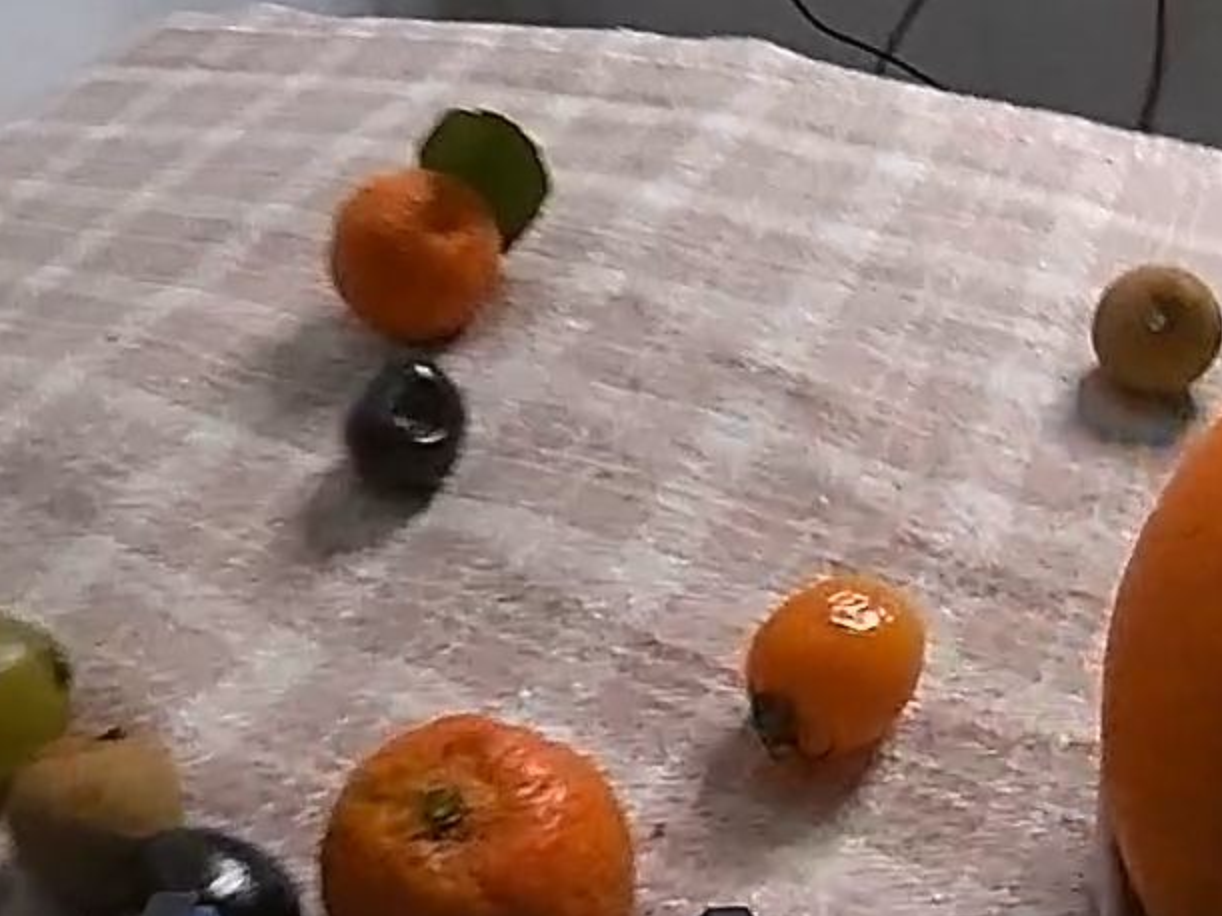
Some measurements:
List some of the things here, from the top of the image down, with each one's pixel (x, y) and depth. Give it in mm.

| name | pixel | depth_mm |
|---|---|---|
| large orange fruit | [417, 255] | 250 |
| dark round fruit | [405, 433] | 224 |

